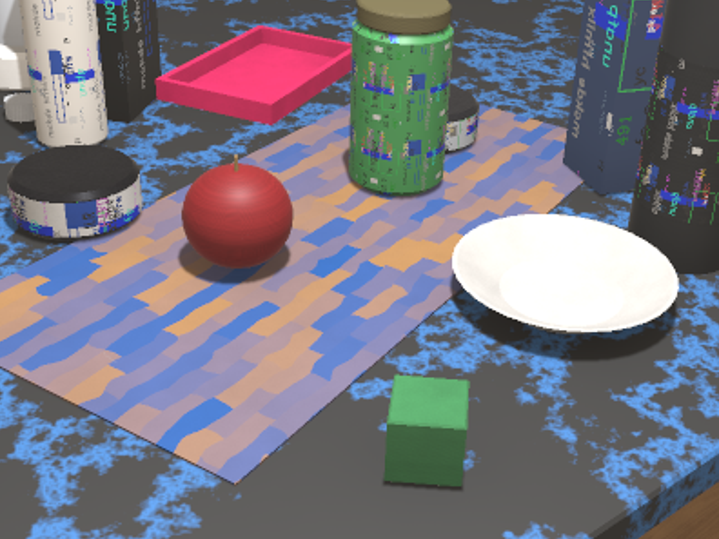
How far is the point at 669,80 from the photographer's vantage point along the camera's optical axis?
64.8 centimetres

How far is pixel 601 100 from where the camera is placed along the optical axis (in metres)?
0.77

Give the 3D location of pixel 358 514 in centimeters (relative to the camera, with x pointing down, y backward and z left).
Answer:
(11.7, -50.2, 0.0)

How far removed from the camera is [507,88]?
99.3cm

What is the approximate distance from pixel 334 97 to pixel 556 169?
0.23m

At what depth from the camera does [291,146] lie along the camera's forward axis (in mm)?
857

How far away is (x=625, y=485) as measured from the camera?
1.705 ft

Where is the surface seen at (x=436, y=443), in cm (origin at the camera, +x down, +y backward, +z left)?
(8.5, -50.5, -3.8)

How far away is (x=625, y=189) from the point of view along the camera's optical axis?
0.80 metres

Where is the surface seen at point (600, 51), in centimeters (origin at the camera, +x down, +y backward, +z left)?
(-16.4, -76.3, -18.1)

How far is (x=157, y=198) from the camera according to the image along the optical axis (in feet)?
2.54

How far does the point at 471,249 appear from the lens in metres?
0.69

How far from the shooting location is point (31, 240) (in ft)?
2.36
